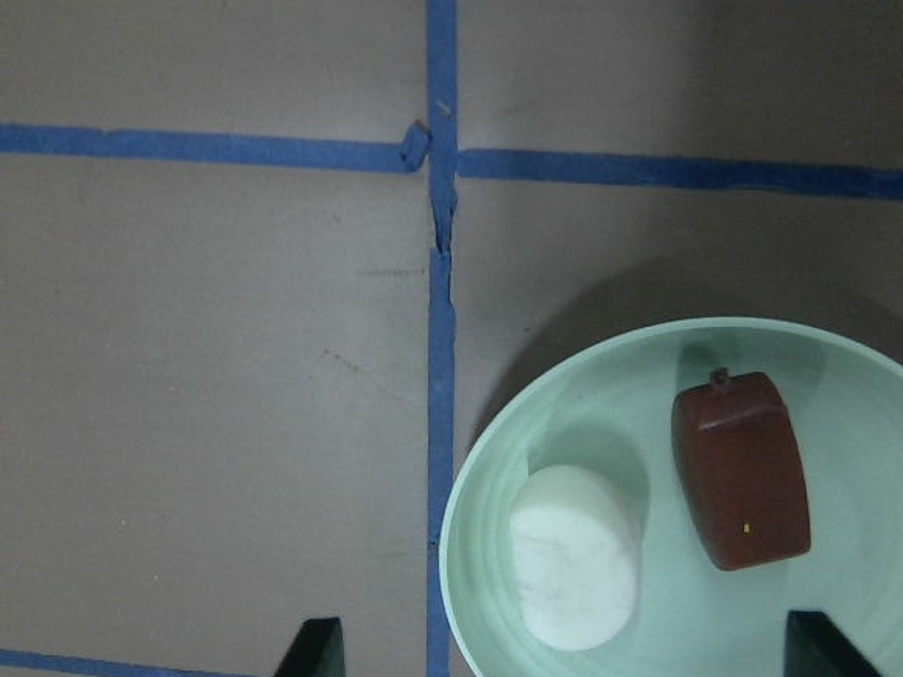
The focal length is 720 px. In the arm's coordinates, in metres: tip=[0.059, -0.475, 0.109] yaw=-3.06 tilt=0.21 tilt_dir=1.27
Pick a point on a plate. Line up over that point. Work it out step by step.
Plate: pixel (897, 567)
Going straight down, the gripper lands at: (561, 434)
Offset right in the image ≈ 0.127 m
Offset up in the image ≈ -0.053 m
Image right, in the arm's axes = (cos(yaw), sin(yaw)) = (cos(-3.06), sin(-3.06)) = (-0.997, -0.082)
Image up, in the arm's axes = (-sin(yaw), cos(yaw)) = (0.082, -0.997)
Move = offset right * image right + offset up * image up = 0.127 * (-0.997, -0.082) + (-0.053) * (0.082, -0.997) = (-0.131, 0.042) m
Goal = tip + move = (0.059, -0.475) + (-0.131, 0.042) = (-0.072, -0.433) m
Distance to move = sqrt((-0.131)^2 + 0.042^2) = 0.138 m
Lined up before moving (within 0.02 m)? 0.138 >= 0.02, so no
